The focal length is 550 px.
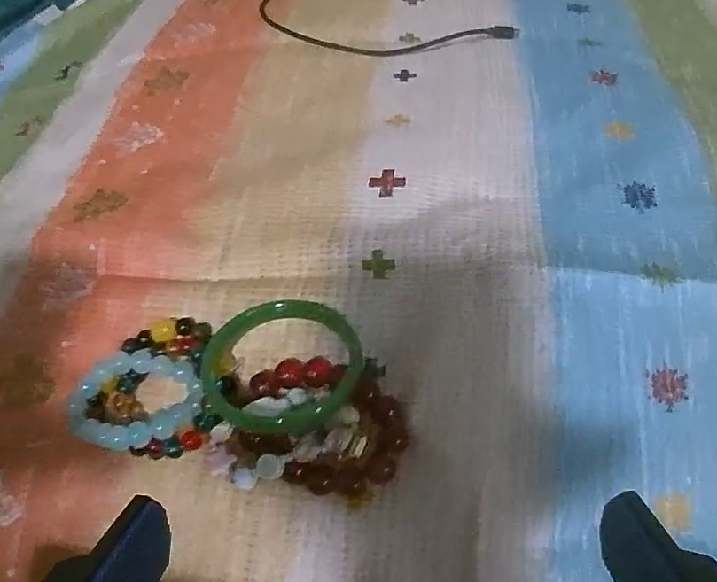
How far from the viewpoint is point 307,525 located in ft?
0.69

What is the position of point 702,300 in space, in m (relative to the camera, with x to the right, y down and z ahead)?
(0.173, 0.000, 0.237)

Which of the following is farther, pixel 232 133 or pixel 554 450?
pixel 232 133

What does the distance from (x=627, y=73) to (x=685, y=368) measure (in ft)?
0.79

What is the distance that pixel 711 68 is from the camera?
35.3cm

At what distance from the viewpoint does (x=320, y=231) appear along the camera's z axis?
293 millimetres

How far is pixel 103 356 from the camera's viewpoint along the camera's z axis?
269 millimetres

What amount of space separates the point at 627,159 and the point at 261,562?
29.6 cm

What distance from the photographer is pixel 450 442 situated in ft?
0.72

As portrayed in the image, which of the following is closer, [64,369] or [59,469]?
[59,469]

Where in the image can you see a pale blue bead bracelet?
(134,401)

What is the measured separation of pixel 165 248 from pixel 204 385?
107mm

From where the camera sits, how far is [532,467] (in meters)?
0.21

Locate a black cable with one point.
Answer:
(354, 50)

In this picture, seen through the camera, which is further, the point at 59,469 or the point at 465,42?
the point at 465,42

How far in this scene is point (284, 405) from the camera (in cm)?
23.5

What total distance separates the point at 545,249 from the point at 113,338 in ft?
0.76

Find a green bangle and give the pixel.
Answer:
(283, 366)

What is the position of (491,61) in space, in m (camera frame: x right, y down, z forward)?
(0.093, -0.169, 0.364)

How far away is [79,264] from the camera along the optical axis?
307 millimetres
